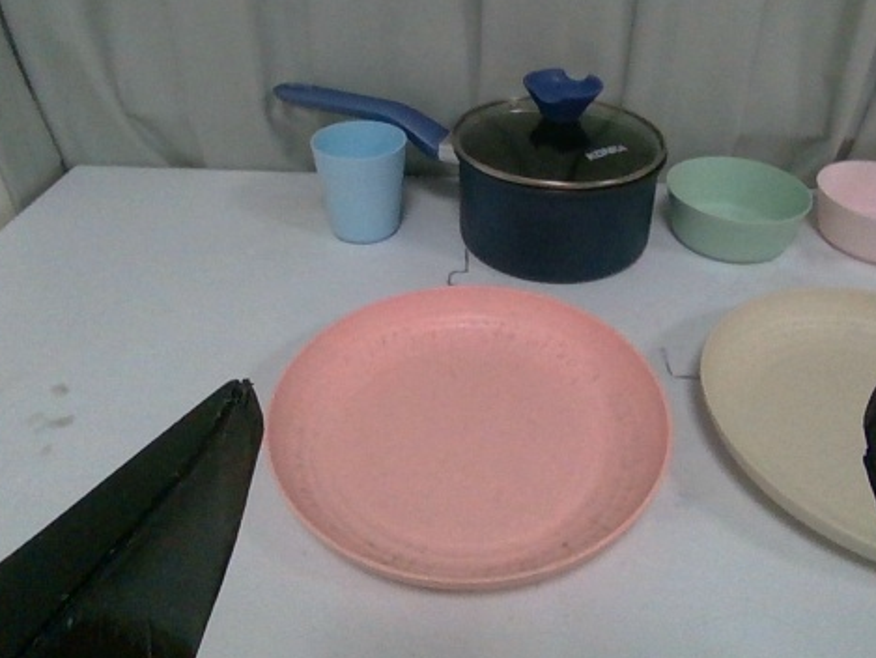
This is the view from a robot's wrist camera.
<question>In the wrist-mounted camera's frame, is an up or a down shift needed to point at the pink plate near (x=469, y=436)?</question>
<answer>For pointing at the pink plate near (x=469, y=436), the required shift in the wrist image is down.</answer>
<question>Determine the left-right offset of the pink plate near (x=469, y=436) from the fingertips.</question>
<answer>The arm's lateral step to align the jaws with the pink plate near (x=469, y=436) is 0.6 inches left.</answer>
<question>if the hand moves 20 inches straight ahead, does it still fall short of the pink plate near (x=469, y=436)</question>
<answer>No.</answer>
